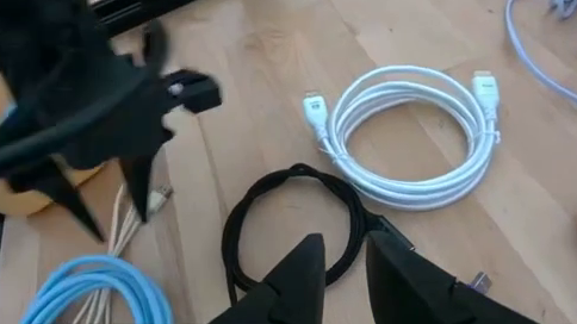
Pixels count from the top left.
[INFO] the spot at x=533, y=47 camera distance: 355mm
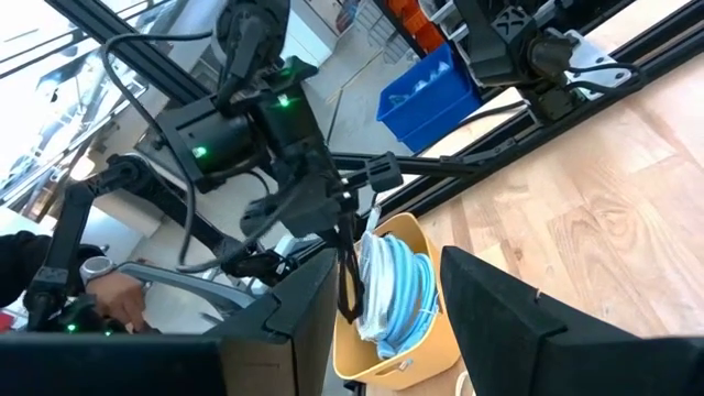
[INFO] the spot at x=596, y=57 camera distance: 471mm
